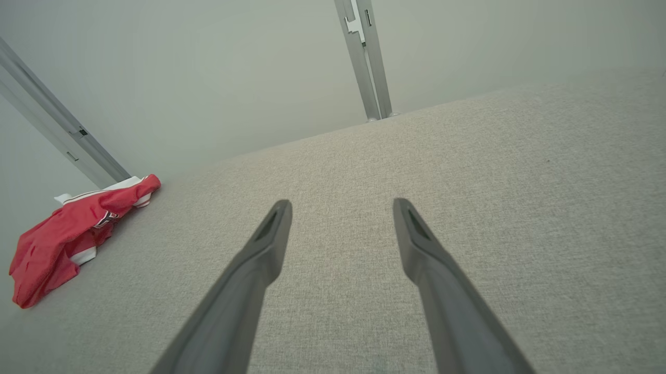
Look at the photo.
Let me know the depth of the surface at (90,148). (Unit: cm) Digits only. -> 89.5
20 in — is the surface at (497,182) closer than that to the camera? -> yep
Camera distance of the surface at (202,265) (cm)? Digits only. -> 29.9
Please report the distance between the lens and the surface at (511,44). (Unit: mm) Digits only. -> 599
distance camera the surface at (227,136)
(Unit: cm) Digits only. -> 85.3
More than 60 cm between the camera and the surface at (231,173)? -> nope
